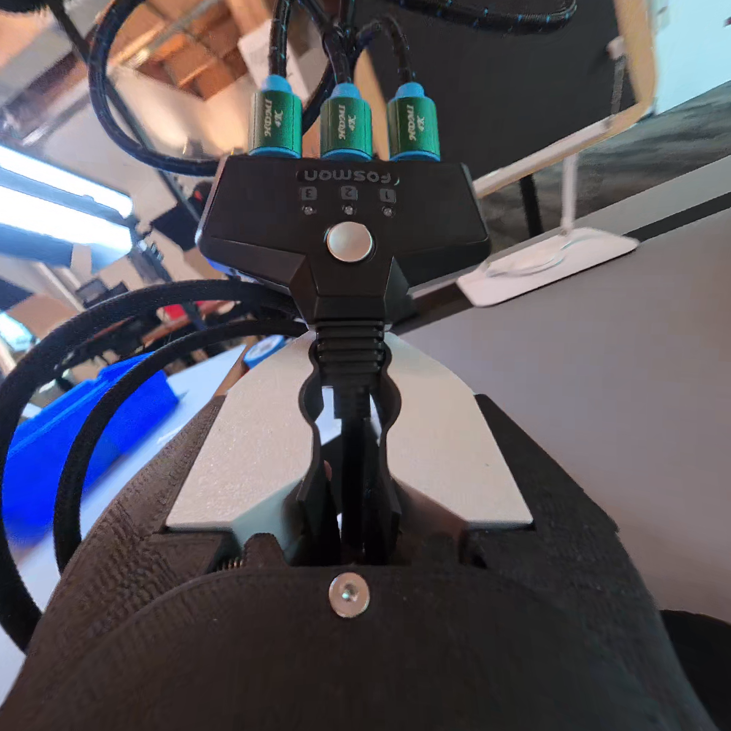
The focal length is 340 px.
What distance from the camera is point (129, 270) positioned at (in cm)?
422.6

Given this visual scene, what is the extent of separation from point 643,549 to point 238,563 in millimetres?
243

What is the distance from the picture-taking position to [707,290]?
357 millimetres

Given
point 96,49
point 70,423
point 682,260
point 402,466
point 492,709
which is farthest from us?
point 70,423

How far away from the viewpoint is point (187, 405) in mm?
612

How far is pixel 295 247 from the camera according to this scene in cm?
10.7

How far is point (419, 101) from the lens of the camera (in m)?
0.13

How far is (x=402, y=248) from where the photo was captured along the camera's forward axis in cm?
11.1

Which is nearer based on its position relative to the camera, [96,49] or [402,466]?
[402,466]

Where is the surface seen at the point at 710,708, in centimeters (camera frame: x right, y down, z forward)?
(13.4, 13.4, 14.0)

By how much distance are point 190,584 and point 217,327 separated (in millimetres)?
93

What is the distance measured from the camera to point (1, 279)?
1.89 m

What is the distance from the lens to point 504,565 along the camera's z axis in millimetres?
58

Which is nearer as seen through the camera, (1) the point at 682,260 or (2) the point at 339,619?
(2) the point at 339,619

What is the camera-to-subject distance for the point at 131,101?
3.79 m

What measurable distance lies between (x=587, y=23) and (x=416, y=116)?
0.50m

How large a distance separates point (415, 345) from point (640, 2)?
481 mm

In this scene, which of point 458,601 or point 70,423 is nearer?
point 458,601

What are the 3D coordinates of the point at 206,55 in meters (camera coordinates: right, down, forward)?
(-2.240, -4.344, 4.610)

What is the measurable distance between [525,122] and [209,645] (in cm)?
57.8

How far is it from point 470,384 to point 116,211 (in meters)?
0.71

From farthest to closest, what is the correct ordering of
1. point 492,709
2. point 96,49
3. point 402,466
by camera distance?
point 96,49 → point 402,466 → point 492,709

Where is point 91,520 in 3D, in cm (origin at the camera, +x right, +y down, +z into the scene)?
(-34.9, 19.6, 42.0)
